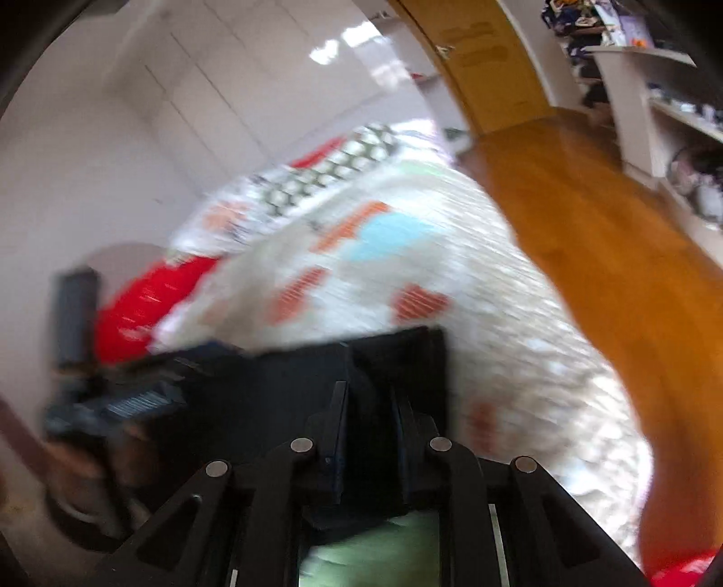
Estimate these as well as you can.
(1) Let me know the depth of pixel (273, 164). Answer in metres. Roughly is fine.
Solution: 1.96 metres
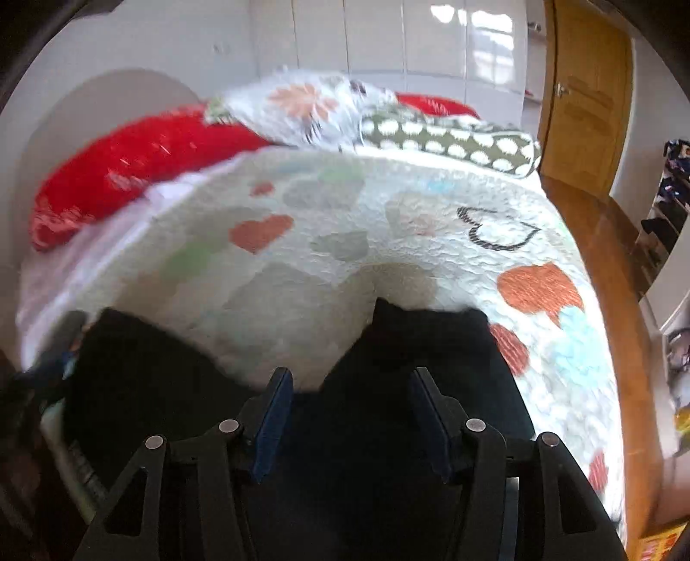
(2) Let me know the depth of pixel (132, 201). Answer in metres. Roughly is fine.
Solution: 0.55 metres
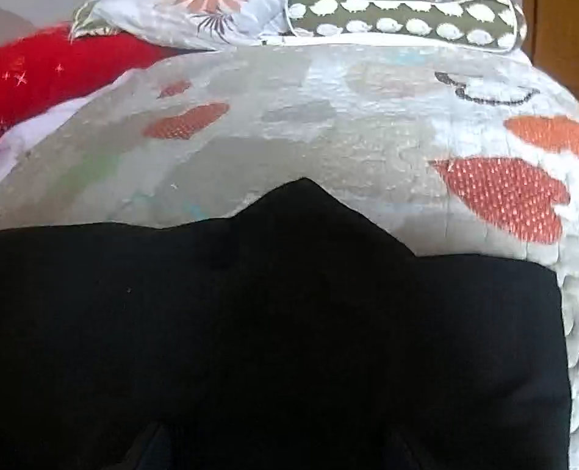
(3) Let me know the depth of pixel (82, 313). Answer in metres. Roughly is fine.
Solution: 0.15 metres
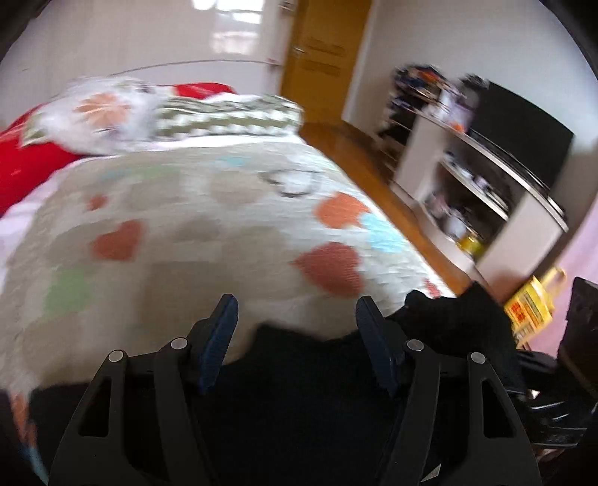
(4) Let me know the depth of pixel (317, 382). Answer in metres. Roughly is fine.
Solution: 0.16 metres
